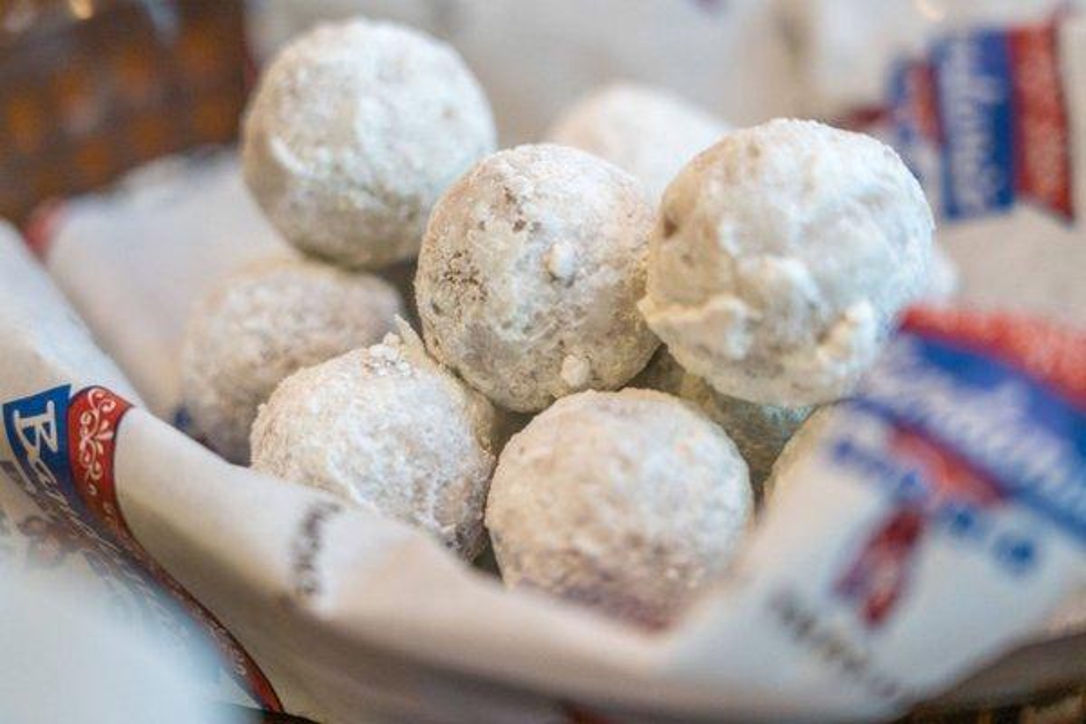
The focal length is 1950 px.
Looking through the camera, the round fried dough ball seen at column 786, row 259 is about 258 millimetres away.
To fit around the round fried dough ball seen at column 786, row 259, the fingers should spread 40 millimetres.
